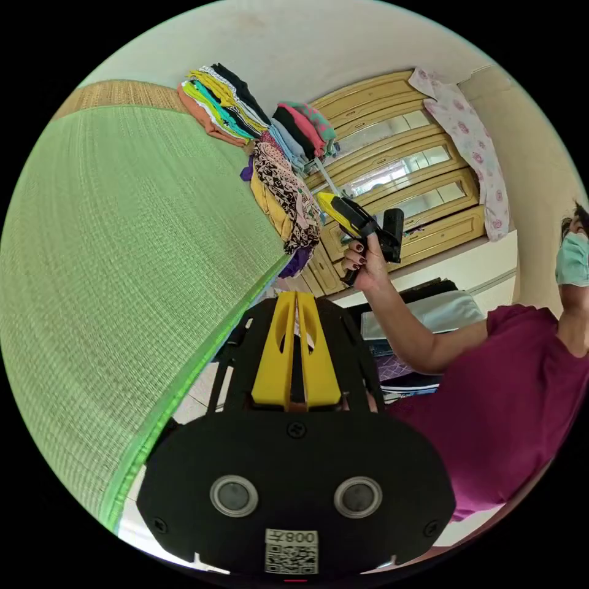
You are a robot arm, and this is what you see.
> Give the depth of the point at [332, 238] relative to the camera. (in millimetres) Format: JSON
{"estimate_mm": 2768}
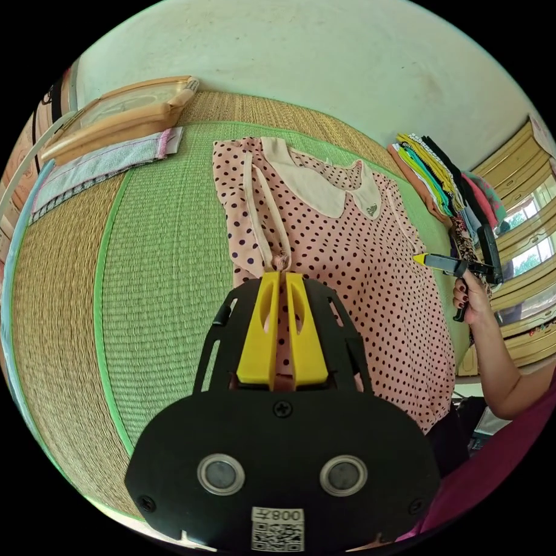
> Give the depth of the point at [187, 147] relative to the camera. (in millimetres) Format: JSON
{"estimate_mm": 351}
